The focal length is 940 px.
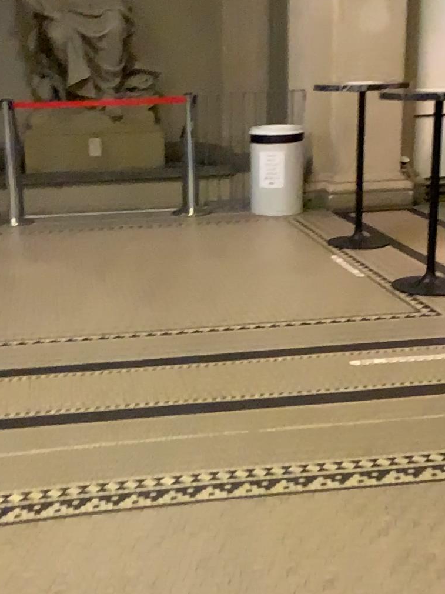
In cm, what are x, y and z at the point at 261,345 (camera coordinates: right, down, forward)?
(18, 23, 437)

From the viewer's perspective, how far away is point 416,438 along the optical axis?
338cm

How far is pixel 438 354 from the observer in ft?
13.8

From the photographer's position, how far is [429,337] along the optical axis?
4.43m

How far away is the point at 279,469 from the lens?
316cm

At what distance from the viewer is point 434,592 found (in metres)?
2.45

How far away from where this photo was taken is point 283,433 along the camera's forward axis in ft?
11.3

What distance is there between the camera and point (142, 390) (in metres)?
3.89

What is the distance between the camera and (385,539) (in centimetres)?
270

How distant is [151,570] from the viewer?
2.55 m
